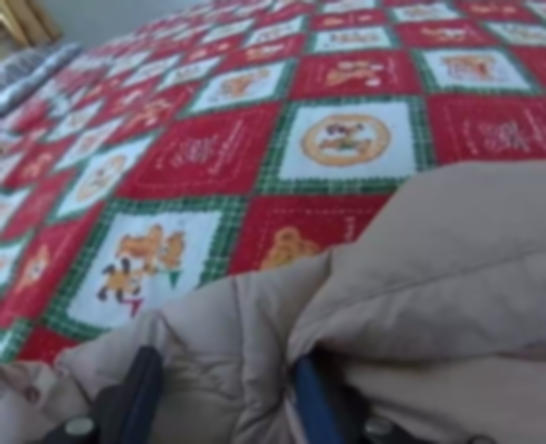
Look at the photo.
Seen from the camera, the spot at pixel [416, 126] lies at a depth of 19.9 centimeters.
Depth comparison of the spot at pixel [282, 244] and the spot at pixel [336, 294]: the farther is the spot at pixel [282, 244].
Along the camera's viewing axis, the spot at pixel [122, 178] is 24.7 centimeters out.
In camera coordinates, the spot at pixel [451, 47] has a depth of 27.1 centimeters.
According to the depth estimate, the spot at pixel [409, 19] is 35.4 centimeters from the camera.
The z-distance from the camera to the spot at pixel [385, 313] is 9.4 centimeters.
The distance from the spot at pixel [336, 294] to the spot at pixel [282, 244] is 6.0 centimeters.
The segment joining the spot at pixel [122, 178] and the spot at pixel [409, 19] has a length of 35.1 centimeters.
